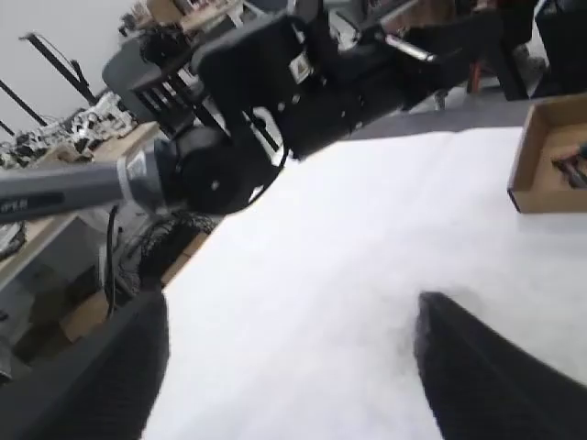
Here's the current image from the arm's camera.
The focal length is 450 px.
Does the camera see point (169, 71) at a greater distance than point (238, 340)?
Yes
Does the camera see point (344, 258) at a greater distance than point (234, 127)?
Yes
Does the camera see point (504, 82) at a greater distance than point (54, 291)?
No
